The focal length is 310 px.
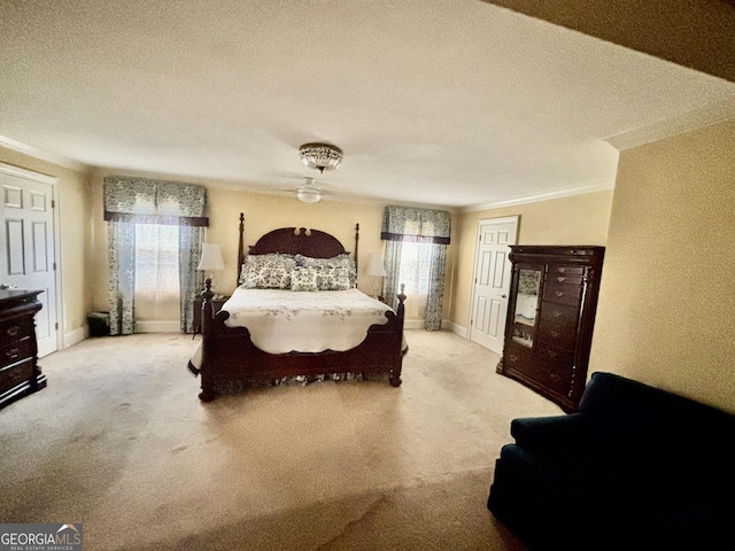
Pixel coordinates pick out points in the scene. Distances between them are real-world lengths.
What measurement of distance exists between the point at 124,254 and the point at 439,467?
4.54 meters

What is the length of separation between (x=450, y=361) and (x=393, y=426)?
1797 mm

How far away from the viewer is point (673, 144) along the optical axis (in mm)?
1799

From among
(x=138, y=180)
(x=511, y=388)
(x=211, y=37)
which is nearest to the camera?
(x=211, y=37)

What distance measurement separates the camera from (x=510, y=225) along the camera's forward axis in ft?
14.4

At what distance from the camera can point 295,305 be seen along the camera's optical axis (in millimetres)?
3047

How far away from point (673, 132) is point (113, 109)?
3474 millimetres

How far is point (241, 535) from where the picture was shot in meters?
1.44

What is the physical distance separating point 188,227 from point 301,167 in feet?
6.99

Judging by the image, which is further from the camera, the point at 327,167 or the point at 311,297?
the point at 311,297

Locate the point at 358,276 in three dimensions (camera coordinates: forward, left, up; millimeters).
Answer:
(5109, 143, -10)

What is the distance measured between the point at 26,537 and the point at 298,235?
3796 mm

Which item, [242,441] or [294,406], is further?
[294,406]

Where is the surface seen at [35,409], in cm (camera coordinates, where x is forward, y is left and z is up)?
(236, 256, -103)

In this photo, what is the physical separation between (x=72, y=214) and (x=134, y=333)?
5.49ft

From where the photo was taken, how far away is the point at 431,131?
2.12 metres

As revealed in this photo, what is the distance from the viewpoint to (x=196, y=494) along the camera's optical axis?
1.67 metres

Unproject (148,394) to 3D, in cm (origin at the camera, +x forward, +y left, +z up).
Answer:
(269, 191, -104)

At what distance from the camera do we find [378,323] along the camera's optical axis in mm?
3100

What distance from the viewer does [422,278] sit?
5.39 meters

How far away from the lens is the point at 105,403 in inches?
98.7

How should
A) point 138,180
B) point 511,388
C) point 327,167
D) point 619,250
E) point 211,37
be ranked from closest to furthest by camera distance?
point 211,37 < point 619,250 < point 327,167 < point 511,388 < point 138,180
